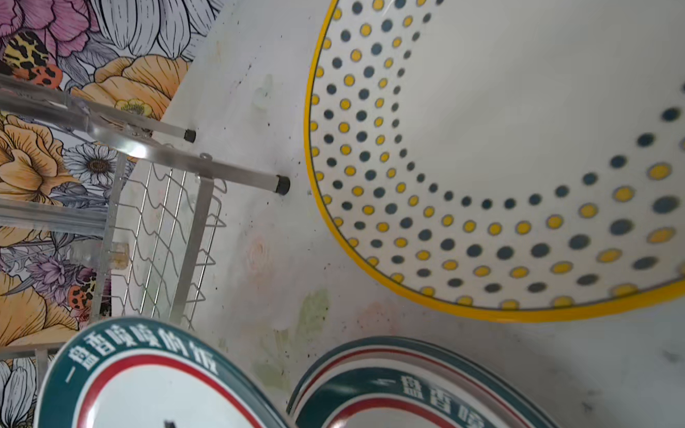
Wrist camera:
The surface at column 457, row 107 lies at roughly 20.2 cm from the camera.
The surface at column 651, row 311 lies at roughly 16.4 cm from the camera.
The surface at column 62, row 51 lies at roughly 43.7 cm from the camera.
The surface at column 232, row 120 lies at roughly 40.5 cm from the camera.
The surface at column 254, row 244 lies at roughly 34.7 cm from the camera.
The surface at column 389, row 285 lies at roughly 17.0 cm from the camera.
